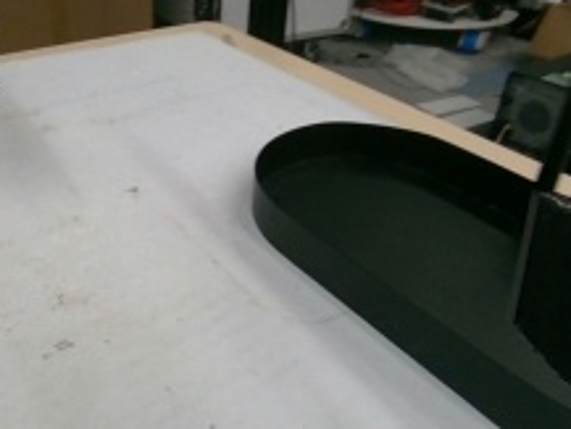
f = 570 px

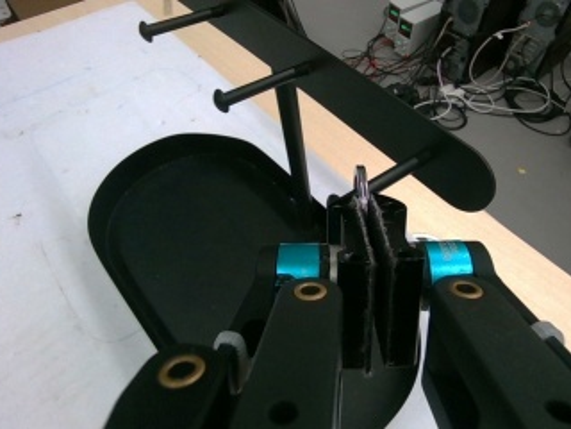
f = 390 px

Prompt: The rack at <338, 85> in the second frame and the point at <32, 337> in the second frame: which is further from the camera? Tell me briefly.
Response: I think the point at <32, 337> in the second frame.

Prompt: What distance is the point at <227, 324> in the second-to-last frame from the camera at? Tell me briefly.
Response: 29.5 cm or so.

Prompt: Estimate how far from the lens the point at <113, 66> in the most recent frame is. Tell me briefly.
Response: It's 49.5 cm away.

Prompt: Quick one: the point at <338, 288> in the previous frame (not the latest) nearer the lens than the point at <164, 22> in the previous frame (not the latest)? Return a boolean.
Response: true

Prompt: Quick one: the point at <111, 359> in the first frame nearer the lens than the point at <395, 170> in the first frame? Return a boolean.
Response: true

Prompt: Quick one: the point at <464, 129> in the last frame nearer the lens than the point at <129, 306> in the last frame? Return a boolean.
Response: false

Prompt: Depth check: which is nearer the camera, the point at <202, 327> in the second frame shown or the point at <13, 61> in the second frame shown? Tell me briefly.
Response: The nearer one is the point at <202, 327> in the second frame shown.

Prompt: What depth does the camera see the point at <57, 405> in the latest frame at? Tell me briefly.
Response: 27.1 cm from the camera.

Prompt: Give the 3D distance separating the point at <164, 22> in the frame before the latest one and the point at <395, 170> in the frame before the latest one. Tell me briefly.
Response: 238.1 cm

